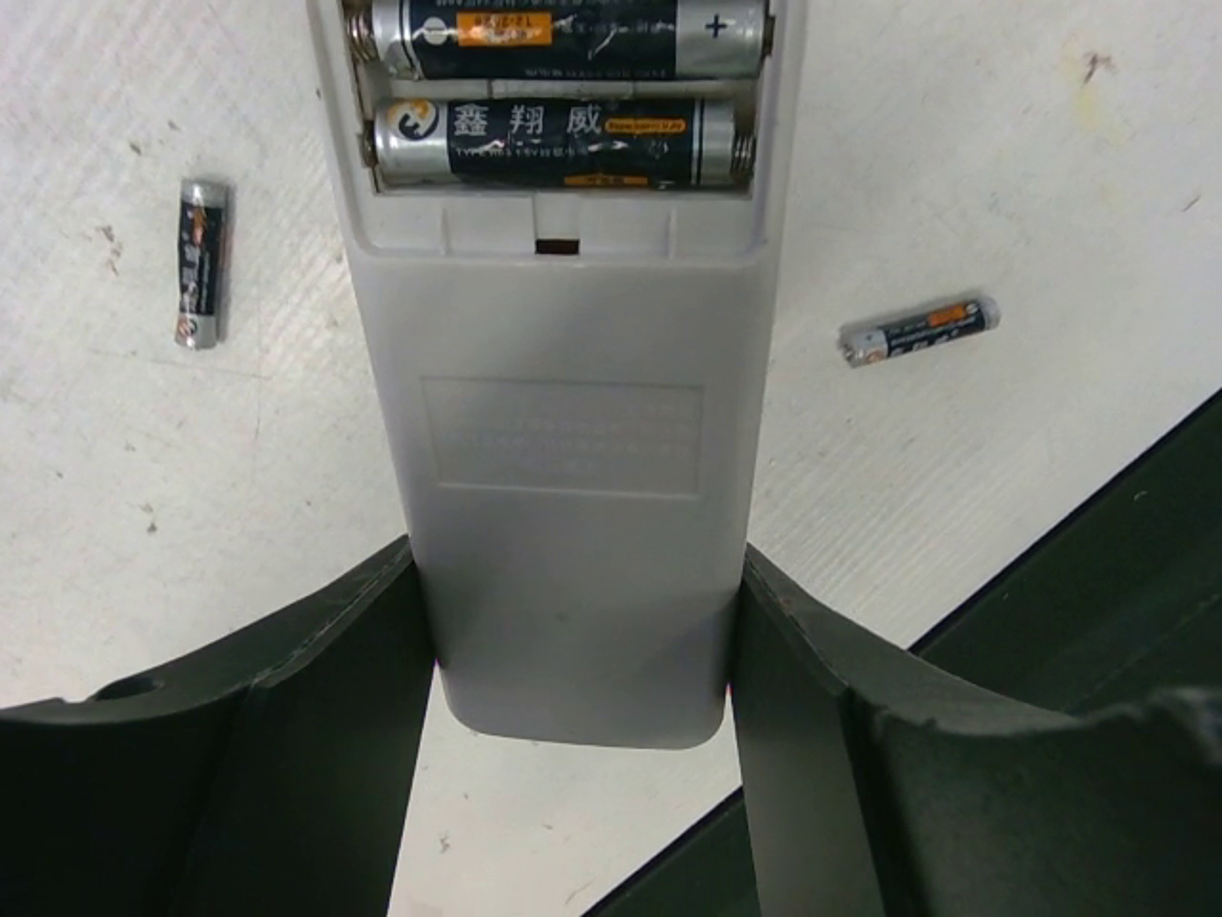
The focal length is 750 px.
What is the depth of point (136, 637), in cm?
23.8
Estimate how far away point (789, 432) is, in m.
0.227
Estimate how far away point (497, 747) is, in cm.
26.3
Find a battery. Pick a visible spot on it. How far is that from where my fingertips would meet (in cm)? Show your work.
Where the fingertips would meet: pixel (581, 553), depth ≈ 14.9 cm
Battery: pixel (426, 39), depth ≈ 7.9 cm
Ahead = object depth − fingertip depth = 7.9 − 14.9 = -7.0 cm
Right of the fingertips ≈ -1.4 cm
Down from the fingertips ≈ -6.3 cm
Distance = √(ahead² + right² + down²) = √((-7.0)² + (-1.4)² + (-6.3)²) = 9.5 cm
